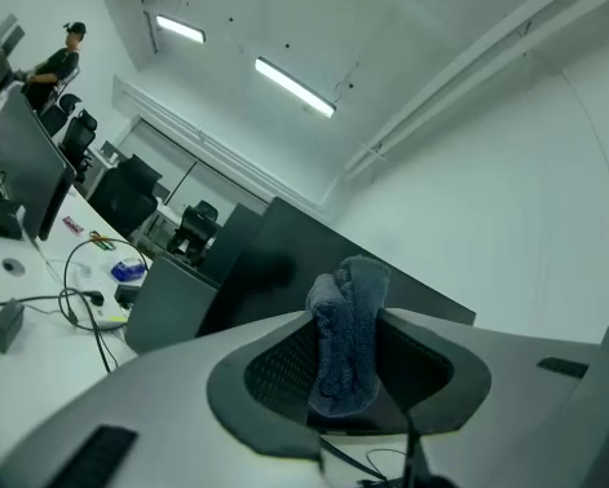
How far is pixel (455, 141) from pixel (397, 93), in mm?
1103 millimetres

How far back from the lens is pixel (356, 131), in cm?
266.6 centimetres

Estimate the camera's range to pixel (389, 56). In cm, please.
139.9 centimetres

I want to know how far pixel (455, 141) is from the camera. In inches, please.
48.9 inches

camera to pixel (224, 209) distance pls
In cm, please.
337.2 centimetres

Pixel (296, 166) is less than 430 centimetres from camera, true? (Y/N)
Y

